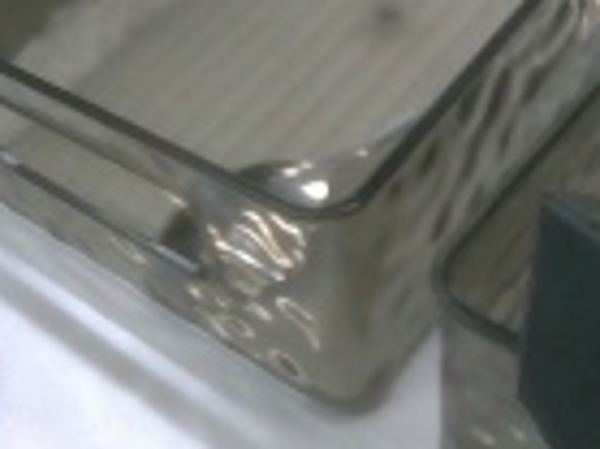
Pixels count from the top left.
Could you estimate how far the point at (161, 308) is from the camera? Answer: 25.4 centimetres.
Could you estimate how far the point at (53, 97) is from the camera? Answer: 19.9 centimetres.
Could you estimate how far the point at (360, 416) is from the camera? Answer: 23.0 centimetres.
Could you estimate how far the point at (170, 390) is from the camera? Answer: 23.8 centimetres.
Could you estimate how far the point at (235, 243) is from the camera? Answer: 19.6 centimetres.
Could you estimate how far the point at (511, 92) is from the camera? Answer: 21.0 centimetres.
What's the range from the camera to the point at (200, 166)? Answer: 18.3 centimetres.
